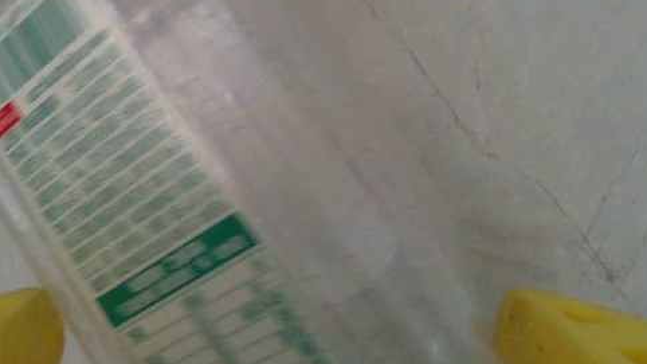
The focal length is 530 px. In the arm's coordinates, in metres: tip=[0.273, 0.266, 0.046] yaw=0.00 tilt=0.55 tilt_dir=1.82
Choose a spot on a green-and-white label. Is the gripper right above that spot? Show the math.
Green-and-white label: pixel (185, 200)
Going straight down, the gripper lands at: (280, 319)
Error right in the picture: about -0.007 m
Error up in the picture: about 0.023 m
Picture right, in the arm's axes = (cos(yaw), sin(yaw)) = (cos(0.00), sin(0.00)) = (1.000, 0.000)
Picture up, in the arm's axes = (-sin(yaw), cos(yaw)) = (0.000, 1.000)
Move = error right * picture right + error up * picture up = -0.007 * (1.000, 0.000) + 0.023 * (0.000, 1.000) = (-0.007, 0.023) m
Target = tip + move = (0.273, 0.266) + (-0.007, 0.023) = (0.266, 0.289) m
Length of the move = sqrt((-0.007)^2 + 0.023^2) = 0.024 m
Lined up (within 0.02 m)? 0.024 >= 0.02, so no
